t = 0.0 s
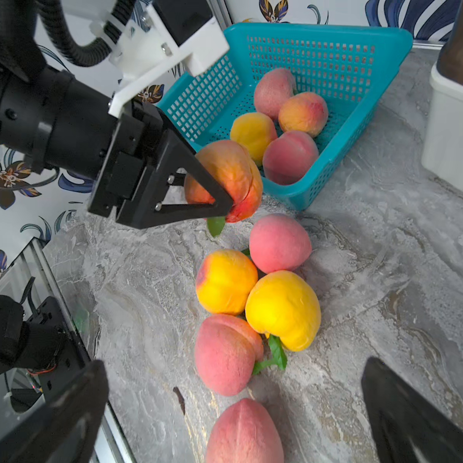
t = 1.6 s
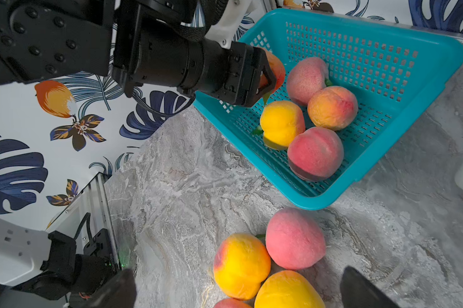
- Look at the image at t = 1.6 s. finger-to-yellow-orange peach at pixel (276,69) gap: 29.7cm
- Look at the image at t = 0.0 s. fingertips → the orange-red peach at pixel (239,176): 14.1cm
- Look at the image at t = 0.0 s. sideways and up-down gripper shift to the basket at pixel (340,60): 15.3cm right, then 12.3cm up
